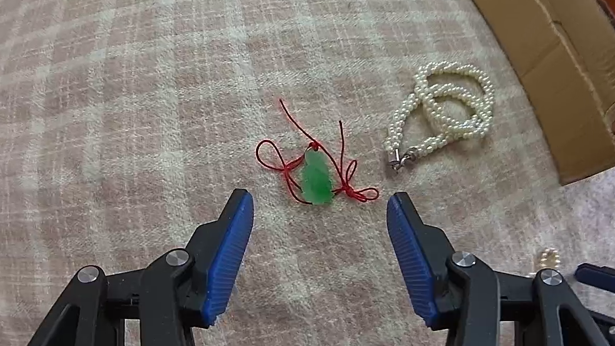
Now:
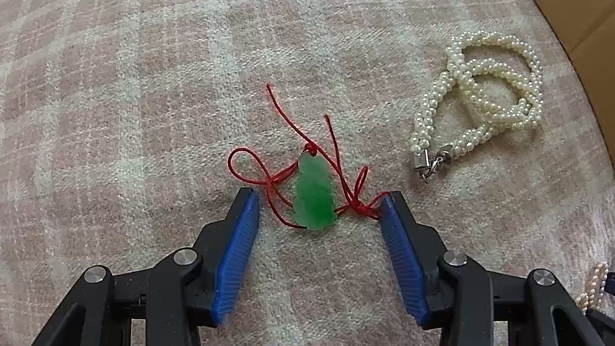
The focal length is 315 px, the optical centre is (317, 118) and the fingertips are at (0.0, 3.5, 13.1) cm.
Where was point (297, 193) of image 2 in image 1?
[303, 179]
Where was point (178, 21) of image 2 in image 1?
[207, 45]
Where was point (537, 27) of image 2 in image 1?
[494, 57]
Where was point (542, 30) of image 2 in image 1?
[498, 59]
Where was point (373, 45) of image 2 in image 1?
[358, 71]
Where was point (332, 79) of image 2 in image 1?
[327, 97]
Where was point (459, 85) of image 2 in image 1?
[423, 104]
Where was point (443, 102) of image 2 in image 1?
[410, 116]
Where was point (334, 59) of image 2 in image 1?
[328, 82]
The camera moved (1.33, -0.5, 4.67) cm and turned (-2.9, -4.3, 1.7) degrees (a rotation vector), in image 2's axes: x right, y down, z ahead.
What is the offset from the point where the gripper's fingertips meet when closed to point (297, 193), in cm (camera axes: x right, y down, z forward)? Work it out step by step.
Same point in image 1: (303, 179)
Lens distortion: small
With the camera's turn undone = (303, 179) rotated by (2.9, 4.3, -1.7) degrees = (328, 163)
Shift in x = 328 - 297 = 31 px
Pixels from centre = 328 - 317 = 11 px
Depth = (focal length × move right - pixels from centre × move ahead) / shift = (315 × 1.33 - 11 × 4.67) / 31 = (418.95 - 51.37) / 31 = 367.58 / 31 = 11.9 cm
Right of the camera = (x - centre x) × depth / focal length = (297 - 317) × 11.9 / 315 = -0.8 cm
Down from the camera = (y - centre y) × depth / focal length = (193 - 118) × 11.9 / 315 = 2.8 cm
From the fingertips = (right, down, depth) - fingertips = (-0.8, 2.8, 11.9) - (0.0, 3.5, 13.1) = (-0.8, -0.7, -1.2) cm
Between the fingers? yes
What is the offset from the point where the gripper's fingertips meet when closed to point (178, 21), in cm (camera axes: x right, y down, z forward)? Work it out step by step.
Same point in image 1: (207, 45)
Lens distortion: too large to triangulate
Estimated depth ≈ 14.3 cm
Right of the camera ≈ -7.0 cm
Down from the camera ≈ -4.9 cm
From the fingertips = (right, down, depth) - fingertips = (-7.0, -4.9, 14.3) - (0.0, 3.5, 13.1) = (-7.0, -8.4, 1.2) cm
Between the fingers? no
